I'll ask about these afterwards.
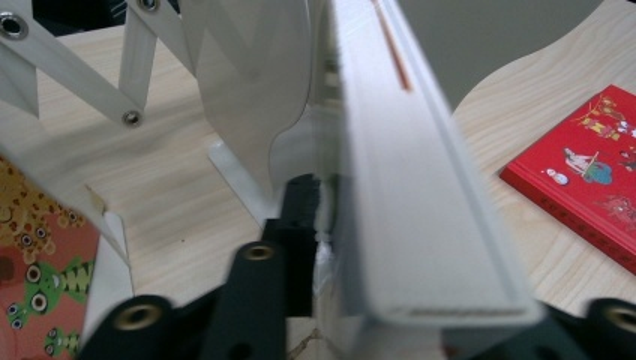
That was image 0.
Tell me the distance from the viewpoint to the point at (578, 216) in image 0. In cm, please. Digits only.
18.9
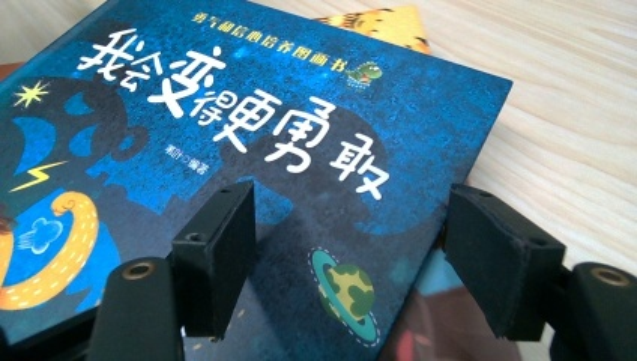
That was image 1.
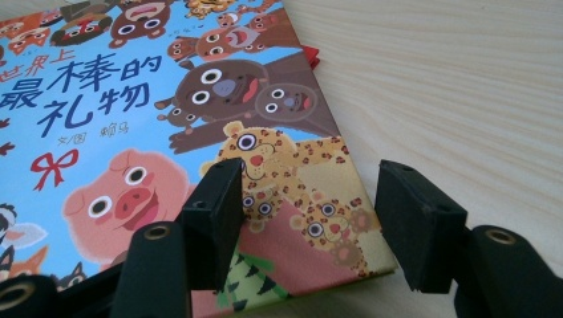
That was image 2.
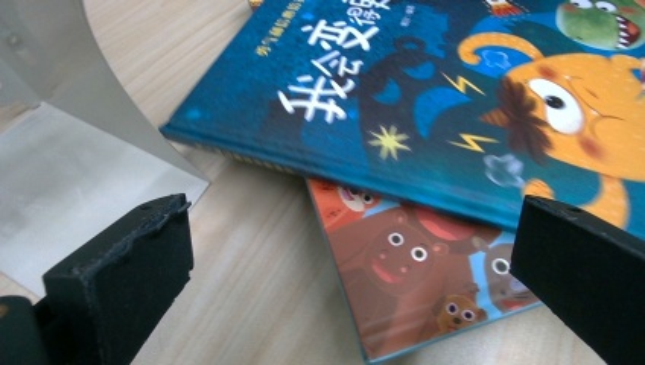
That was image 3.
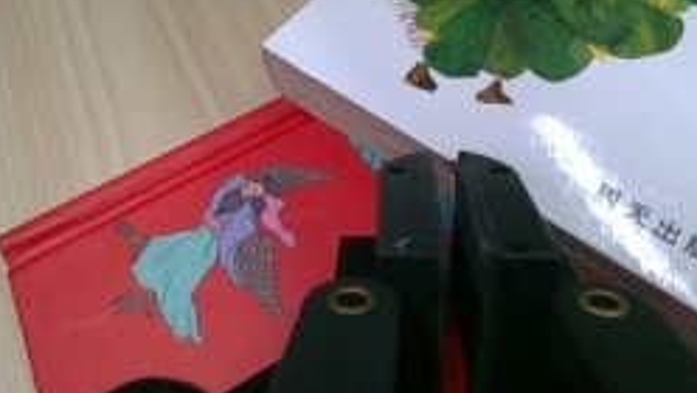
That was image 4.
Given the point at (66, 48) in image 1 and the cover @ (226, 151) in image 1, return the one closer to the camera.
cover @ (226, 151) in image 1
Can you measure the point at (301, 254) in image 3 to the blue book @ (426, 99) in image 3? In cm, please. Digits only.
9.5
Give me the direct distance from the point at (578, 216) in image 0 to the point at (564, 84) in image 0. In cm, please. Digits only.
17.6
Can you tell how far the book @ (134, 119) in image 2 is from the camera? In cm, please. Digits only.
14.6
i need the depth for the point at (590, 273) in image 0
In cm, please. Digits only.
17.6
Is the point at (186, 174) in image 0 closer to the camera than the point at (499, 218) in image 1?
no
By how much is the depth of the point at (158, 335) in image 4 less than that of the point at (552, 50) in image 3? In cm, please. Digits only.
5.9
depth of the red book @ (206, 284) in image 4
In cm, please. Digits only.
11.6
